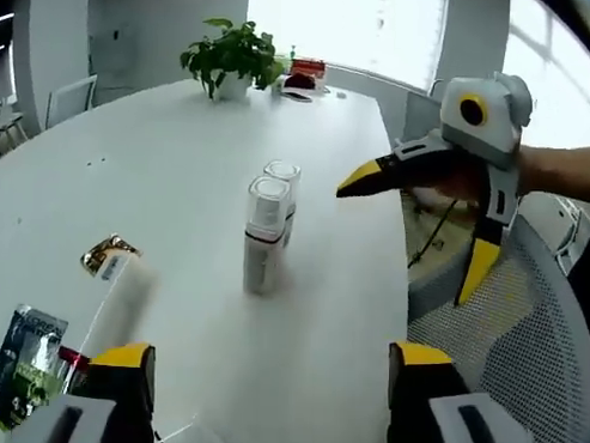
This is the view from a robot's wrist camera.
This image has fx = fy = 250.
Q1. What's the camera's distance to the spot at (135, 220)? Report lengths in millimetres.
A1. 301 millimetres

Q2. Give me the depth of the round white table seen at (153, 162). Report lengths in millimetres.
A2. 432 millimetres

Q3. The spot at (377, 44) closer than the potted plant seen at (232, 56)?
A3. no

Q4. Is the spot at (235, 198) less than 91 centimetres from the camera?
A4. yes

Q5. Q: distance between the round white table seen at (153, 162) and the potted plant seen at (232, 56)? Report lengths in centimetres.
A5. 54.3 centimetres

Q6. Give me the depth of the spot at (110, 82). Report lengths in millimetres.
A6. 2283 millimetres

